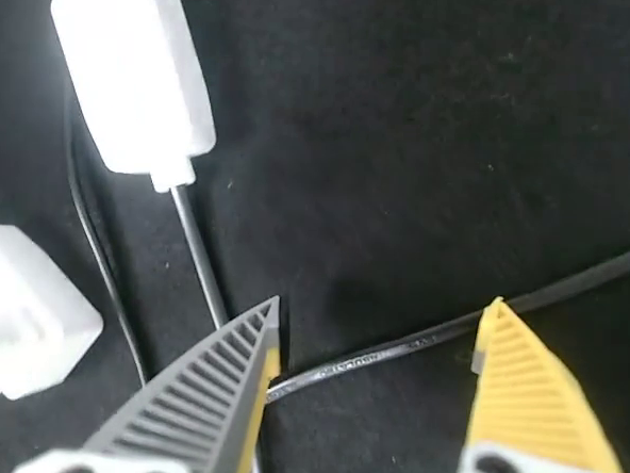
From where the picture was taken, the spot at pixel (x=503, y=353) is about 4.0 inches away.
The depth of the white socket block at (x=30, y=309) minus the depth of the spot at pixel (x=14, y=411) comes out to -1.0 inches.
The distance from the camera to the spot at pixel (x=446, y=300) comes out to 4.8 inches.
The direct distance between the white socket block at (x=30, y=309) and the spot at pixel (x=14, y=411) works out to 2.0 inches.
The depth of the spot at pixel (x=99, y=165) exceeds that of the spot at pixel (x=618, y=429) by 1.4 inches.
